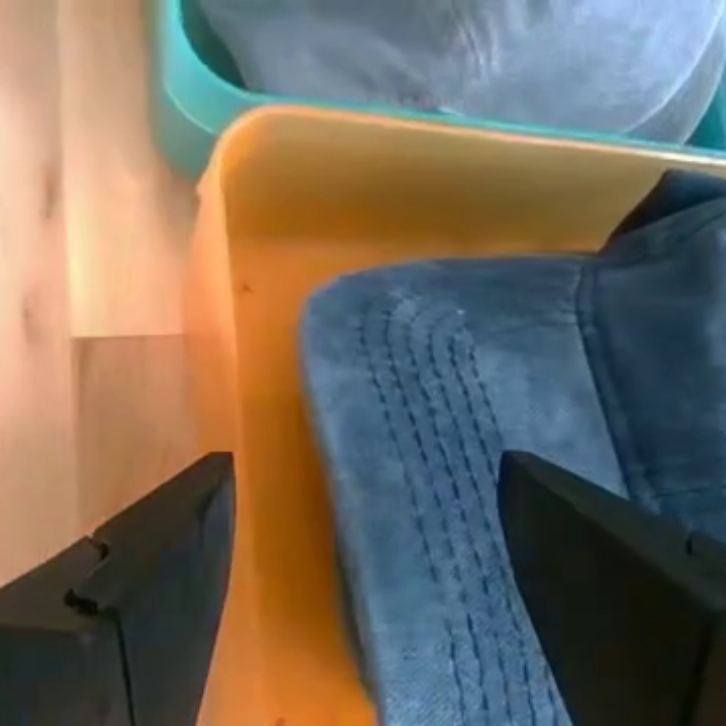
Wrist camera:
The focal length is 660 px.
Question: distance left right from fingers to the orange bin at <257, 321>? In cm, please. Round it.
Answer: 3 cm to the left, roughly.

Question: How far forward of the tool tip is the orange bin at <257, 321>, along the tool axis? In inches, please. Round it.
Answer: Roughly 4 in ahead of the tips.

